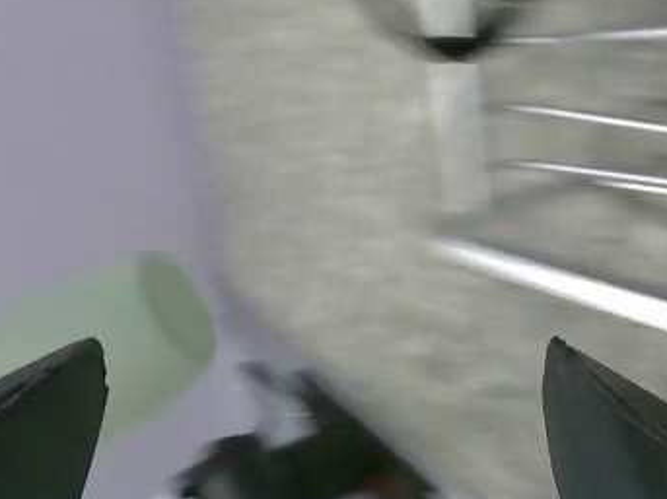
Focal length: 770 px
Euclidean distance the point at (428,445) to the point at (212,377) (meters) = 0.414
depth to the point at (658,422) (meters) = 0.098
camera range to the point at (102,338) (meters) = 0.287
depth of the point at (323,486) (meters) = 0.606
